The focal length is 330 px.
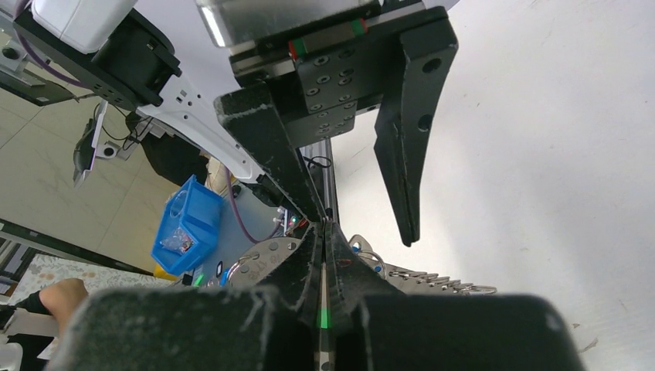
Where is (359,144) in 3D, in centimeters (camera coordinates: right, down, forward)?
(6.0, -8.4, 63.7)

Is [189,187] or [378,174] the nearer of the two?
[378,174]

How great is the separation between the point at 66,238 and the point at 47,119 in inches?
35.90

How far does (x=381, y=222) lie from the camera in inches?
19.21

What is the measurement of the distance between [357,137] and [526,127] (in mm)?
315

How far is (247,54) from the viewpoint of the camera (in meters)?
0.128

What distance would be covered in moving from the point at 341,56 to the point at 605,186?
31.1 cm

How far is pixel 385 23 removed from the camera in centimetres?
12.2

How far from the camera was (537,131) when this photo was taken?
38.2 centimetres

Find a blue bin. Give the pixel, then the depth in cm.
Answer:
(185, 224), 84.5 cm

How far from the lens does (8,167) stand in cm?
219.9

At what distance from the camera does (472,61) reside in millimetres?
524

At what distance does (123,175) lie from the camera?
106.31 inches

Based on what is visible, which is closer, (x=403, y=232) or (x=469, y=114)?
(x=403, y=232)

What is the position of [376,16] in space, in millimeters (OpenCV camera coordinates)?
(19, -67, 130)

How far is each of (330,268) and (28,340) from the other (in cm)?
97.3

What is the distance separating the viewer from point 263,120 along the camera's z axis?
0.128 metres

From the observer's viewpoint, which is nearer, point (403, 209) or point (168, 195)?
point (403, 209)
